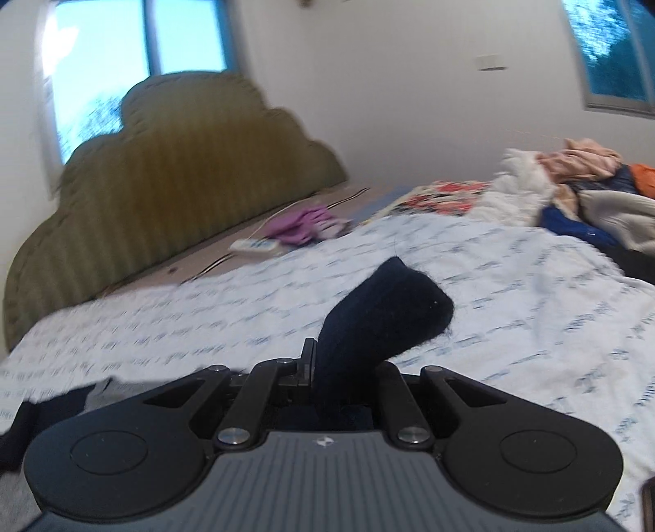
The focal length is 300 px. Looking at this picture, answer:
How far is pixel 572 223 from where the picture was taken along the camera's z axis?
1.504 feet

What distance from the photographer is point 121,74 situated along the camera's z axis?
0.87 m

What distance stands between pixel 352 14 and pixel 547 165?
1800mm

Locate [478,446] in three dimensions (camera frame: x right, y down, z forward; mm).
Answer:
(31, 35, 49)

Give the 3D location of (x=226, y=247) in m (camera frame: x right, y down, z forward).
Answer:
(-0.358, -0.096, 1.077)

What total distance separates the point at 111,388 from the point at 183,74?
1.28 metres

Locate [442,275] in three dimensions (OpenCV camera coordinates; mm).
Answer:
(178, 2, 440)

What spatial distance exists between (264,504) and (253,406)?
31 millimetres

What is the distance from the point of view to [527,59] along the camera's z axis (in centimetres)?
115.4

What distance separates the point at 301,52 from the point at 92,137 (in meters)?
1.50

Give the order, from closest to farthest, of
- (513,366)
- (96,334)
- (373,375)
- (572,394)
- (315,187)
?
(373,375) → (572,394) → (513,366) → (96,334) → (315,187)

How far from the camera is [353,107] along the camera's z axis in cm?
184.7

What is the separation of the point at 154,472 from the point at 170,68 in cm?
154.4

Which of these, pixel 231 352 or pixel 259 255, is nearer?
pixel 231 352

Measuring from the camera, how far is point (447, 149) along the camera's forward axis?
164.7 cm

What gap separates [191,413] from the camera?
62 millimetres

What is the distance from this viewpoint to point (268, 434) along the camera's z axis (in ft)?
0.19

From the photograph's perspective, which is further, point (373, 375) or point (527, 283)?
point (527, 283)

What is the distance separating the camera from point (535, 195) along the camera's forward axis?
536 millimetres

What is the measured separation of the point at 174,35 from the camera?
1.01 metres

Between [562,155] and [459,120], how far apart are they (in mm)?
1116

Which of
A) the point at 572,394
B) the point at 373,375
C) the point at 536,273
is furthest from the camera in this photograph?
the point at 536,273

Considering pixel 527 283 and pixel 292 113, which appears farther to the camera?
pixel 292 113
